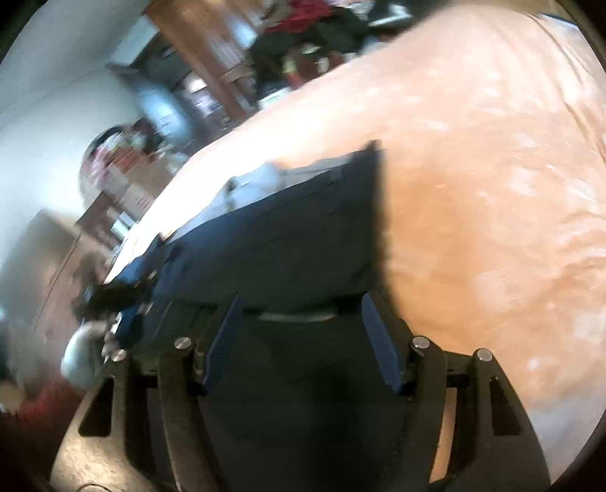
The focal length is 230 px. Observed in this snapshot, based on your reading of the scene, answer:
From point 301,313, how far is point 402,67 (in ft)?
2.372

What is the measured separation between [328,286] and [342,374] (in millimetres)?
81

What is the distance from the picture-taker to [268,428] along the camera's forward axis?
0.134 m

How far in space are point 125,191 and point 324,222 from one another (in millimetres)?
1976

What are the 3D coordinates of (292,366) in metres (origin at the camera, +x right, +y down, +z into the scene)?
(-0.004, 0.098, 0.167)

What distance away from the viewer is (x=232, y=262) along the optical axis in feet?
1.002

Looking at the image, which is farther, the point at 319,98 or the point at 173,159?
the point at 173,159

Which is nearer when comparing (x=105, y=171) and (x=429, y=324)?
(x=429, y=324)

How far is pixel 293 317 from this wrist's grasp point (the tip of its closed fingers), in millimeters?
81

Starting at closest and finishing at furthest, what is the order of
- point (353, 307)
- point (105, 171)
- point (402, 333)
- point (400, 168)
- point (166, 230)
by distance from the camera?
point (402, 333) < point (353, 307) < point (400, 168) < point (166, 230) < point (105, 171)

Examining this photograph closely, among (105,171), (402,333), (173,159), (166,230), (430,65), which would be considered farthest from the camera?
(173,159)

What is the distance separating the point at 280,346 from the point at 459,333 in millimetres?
147

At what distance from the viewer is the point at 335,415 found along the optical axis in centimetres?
12.5

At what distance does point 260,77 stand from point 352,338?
65.70 inches

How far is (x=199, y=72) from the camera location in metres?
1.546

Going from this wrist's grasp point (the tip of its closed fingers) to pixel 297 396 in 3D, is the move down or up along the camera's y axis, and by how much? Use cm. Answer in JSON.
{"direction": "down", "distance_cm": 7.8}

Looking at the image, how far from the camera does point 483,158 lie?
0.661 ft

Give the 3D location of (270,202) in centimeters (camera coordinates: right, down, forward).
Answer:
(-4.2, -6.3, 35.7)

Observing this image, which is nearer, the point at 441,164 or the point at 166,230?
the point at 441,164

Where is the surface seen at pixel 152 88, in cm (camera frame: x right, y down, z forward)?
(-181.4, -192.9, 200.1)

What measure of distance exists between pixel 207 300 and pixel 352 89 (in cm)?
70.5

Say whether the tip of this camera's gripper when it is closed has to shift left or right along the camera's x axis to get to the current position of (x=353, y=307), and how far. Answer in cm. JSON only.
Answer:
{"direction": "right", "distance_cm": 4.5}

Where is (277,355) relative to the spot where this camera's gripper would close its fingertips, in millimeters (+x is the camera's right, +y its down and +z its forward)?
(-18, 59, 51)

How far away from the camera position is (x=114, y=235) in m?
1.534

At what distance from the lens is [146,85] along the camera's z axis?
190.9 cm

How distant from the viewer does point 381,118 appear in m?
0.379

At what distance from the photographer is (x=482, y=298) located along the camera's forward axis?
0.137m
